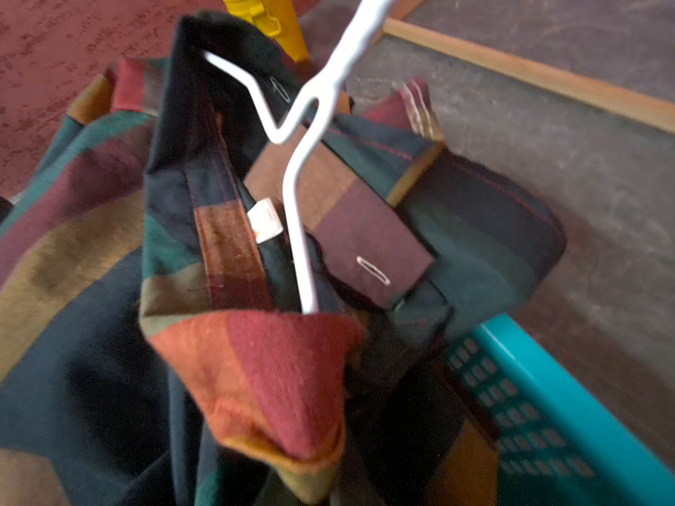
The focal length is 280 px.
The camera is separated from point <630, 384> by 7.8 in.
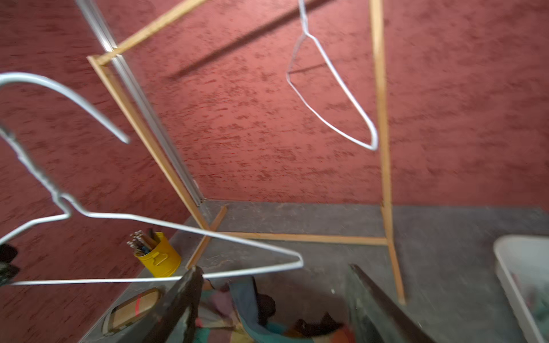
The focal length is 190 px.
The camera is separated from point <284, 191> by 29.6 in.
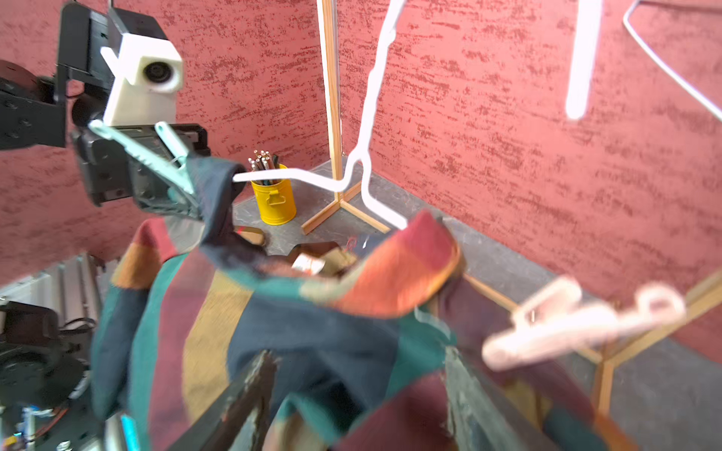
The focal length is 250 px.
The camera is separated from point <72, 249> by 22.2 in.
